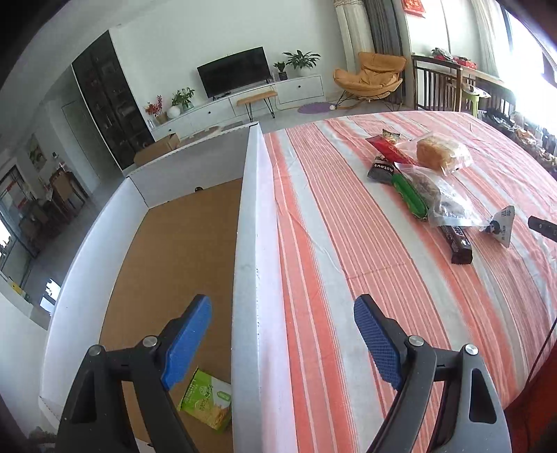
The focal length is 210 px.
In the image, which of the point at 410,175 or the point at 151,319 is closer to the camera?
the point at 151,319

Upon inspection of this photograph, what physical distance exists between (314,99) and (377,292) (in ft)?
9.249

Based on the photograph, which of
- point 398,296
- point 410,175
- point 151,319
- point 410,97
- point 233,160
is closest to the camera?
point 398,296

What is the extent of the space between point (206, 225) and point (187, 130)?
2737mm

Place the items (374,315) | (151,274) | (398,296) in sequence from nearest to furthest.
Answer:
(374,315)
(398,296)
(151,274)

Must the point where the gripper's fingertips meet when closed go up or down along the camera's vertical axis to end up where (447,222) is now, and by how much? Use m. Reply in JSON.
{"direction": "up", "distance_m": 0.055}

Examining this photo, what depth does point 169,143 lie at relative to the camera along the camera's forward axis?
219.4 cm

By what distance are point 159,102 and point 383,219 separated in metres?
3.161

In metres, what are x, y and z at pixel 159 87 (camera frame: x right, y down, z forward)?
(-1.621, -2.025, 1.969)

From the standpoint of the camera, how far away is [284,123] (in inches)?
79.84

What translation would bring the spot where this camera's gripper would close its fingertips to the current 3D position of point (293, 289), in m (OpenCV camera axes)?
(0.013, 0.019, 0.095)

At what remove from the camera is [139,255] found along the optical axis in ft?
1.059

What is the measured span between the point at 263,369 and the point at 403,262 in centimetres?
19.2

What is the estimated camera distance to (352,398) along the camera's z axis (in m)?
0.139

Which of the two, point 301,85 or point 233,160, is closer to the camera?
point 233,160

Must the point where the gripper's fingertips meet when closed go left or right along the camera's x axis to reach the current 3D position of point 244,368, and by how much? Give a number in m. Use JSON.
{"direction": "left", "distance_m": 0.018}

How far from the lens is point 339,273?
0.226m

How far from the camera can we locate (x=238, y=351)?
0.320 ft

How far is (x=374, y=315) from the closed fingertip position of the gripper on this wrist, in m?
0.061

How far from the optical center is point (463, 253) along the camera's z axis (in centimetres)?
18.0

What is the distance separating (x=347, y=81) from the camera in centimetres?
156.0

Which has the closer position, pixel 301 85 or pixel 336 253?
pixel 336 253

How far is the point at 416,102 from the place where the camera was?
5.647 feet

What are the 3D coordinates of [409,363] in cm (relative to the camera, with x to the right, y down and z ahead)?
(4.7, 4.6, 5.9)

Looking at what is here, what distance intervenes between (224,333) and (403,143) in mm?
439

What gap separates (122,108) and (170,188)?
9.942 ft

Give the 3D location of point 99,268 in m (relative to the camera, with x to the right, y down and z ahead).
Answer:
(-0.305, 0.049, 0.260)
